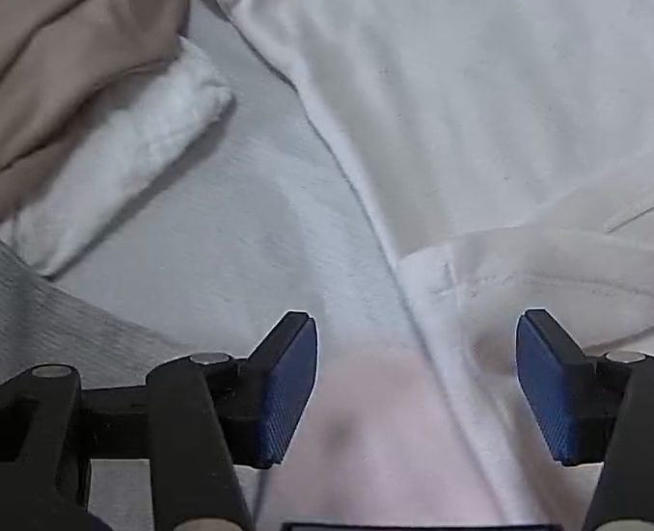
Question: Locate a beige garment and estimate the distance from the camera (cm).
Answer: x=32, y=15, 25 cm

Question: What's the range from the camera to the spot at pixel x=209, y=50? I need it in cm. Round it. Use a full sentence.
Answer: Along the camera's viewing axis, the spot at pixel x=209, y=50 is 27 cm out.

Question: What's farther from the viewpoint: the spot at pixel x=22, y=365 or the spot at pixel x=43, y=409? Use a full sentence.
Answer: Between the spot at pixel x=22, y=365 and the spot at pixel x=43, y=409, the more distant from the lens is the spot at pixel x=22, y=365.

